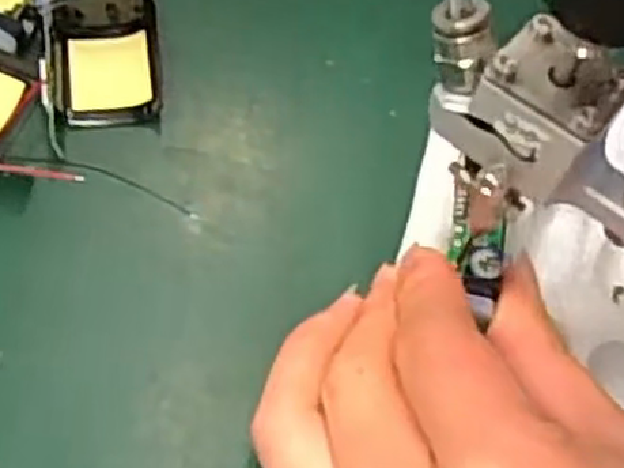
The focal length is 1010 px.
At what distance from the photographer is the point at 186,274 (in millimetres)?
286

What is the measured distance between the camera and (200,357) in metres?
0.277

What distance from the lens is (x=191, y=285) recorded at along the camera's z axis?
0.284 metres

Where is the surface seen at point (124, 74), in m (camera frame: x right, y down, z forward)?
(-0.058, -0.049, 0.305)

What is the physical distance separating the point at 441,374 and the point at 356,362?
2.7 centimetres

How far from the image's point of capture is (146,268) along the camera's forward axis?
0.285 meters

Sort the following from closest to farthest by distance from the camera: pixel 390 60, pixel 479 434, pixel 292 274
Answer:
1. pixel 479 434
2. pixel 292 274
3. pixel 390 60

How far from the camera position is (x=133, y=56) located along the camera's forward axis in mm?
308

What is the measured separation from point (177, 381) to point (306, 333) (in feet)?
0.137

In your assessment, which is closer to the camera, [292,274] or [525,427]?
[525,427]

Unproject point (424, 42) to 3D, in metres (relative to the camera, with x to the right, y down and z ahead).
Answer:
(0.036, -0.061, 0.327)

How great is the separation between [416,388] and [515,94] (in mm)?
64

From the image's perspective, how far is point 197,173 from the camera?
0.299m

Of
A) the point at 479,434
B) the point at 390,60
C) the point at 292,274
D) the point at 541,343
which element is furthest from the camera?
the point at 390,60

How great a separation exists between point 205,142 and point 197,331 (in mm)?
59

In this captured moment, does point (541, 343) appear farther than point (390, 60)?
No

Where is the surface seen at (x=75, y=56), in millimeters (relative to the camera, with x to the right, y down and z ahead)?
(-74, -55, 308)

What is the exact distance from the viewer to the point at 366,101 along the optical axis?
316 mm

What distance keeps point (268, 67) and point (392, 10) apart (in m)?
0.047

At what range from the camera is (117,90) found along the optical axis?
0.304 meters

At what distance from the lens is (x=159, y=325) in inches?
10.97

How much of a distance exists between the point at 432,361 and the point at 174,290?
93mm

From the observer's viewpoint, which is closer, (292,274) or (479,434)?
(479,434)
